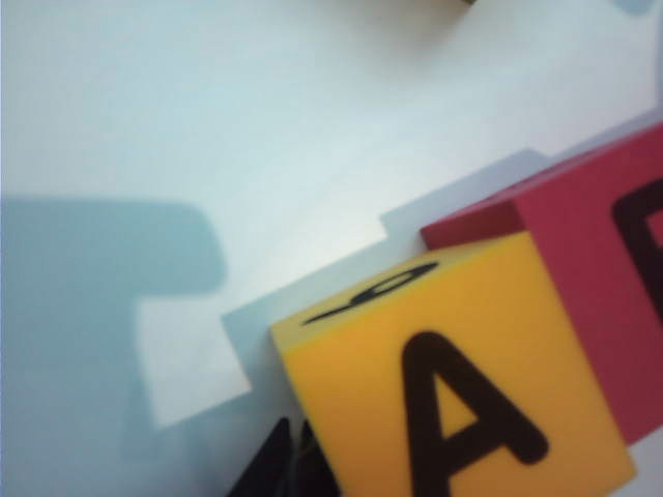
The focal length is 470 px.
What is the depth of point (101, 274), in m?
0.118
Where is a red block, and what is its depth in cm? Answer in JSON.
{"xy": [591, 211], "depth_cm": 8.8}
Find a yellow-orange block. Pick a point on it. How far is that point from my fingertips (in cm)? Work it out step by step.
Where the fingertips would meet: pixel (294, 438), depth ~ 9.5 cm
Yellow-orange block: pixel (442, 380), depth ~ 8.1 cm
Ahead = object depth - fingertip depth = 8.1 - 9.5 = -1.4 cm
Right of the fingertips ~ 2.7 cm
Down from the fingertips ~ -1.6 cm
Total distance = sqrt(ahead**2 + right**2 + down**2) = sqrt((-1.4)**2 + 2.7**2 + (-1.6)**2) = 3.4 cm
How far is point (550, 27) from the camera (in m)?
0.147
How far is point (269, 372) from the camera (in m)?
0.124
